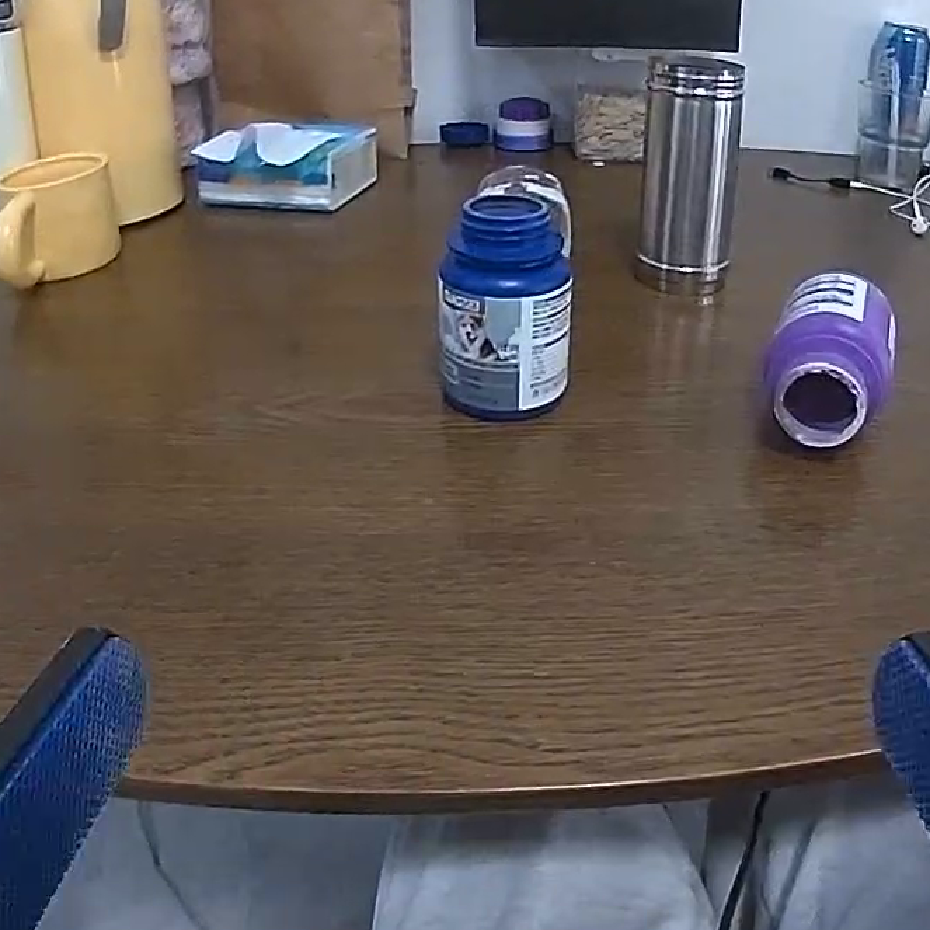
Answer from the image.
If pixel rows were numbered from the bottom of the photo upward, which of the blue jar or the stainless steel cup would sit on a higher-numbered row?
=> the stainless steel cup
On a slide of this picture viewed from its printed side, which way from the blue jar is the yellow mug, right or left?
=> left
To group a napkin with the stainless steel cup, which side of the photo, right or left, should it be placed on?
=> right
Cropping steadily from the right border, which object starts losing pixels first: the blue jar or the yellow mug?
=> the blue jar
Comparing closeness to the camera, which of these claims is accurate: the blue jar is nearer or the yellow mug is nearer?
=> the blue jar is nearer
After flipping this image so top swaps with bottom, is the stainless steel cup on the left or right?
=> right
